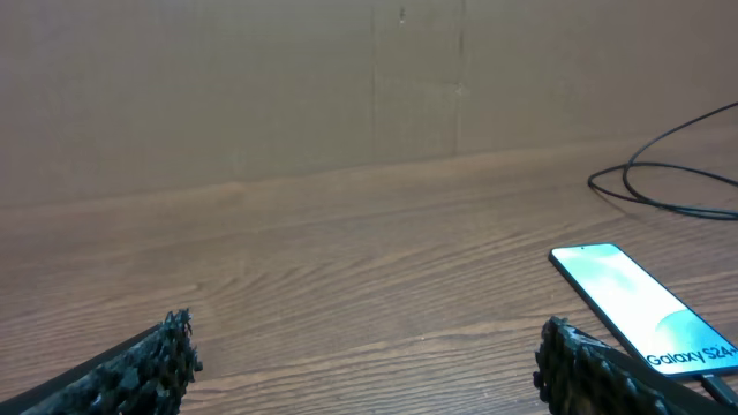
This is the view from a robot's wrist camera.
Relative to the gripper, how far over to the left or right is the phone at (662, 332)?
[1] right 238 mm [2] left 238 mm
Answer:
[1] right 238 mm
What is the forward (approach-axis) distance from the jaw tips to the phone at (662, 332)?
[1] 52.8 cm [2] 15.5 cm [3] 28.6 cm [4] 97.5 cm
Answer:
[2] 15.5 cm
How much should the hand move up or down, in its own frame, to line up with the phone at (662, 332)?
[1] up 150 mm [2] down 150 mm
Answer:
[2] down 150 mm
